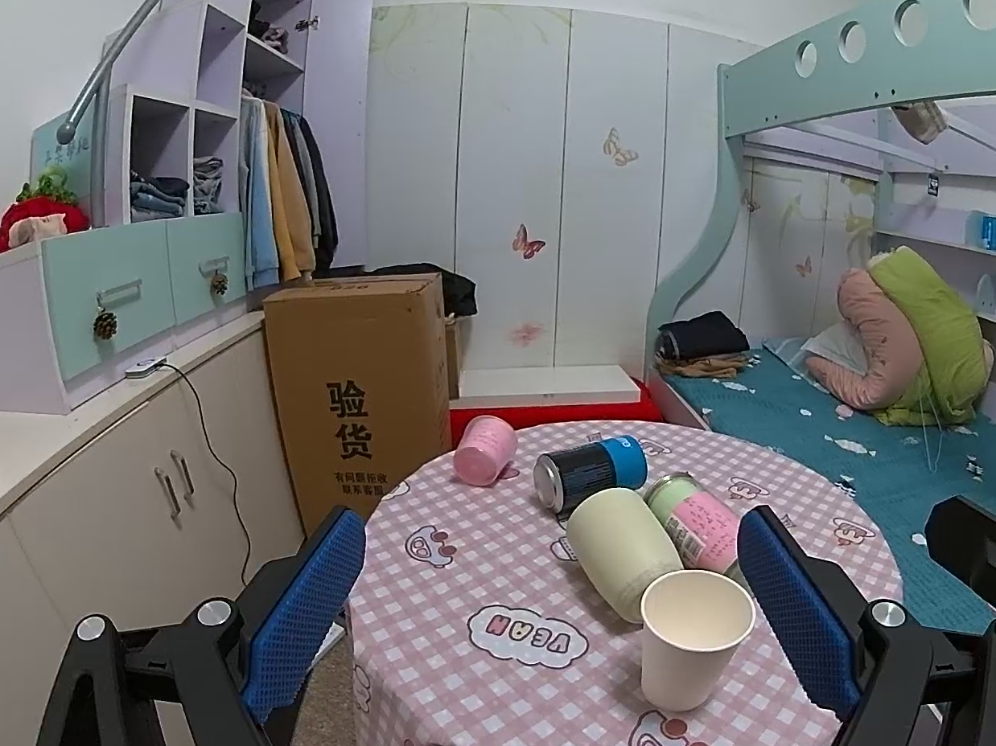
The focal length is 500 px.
1. Compared with the pink cup at (490, 440), does the white paper cup at (700, 615) have more room between it and the photo's bottom edge?
no
2. Using a camera frame where z increases straight out from the lens, is the z value of the pink cup at (490, 440) larger than that of the white paper cup at (700, 615)?
yes
3. Would a person facing the camera see the white paper cup at (700, 615) to the right of the pink cup at (490, 440)?
no
4. Which of the pink cup at (490, 440) or the white paper cup at (700, 615) could a straight wire from the camera reach only using the longer length?
the pink cup
5. To reach the pink cup at (490, 440) starting at the white paper cup at (700, 615), which would be the wrong way to move in the image, left or right?
right
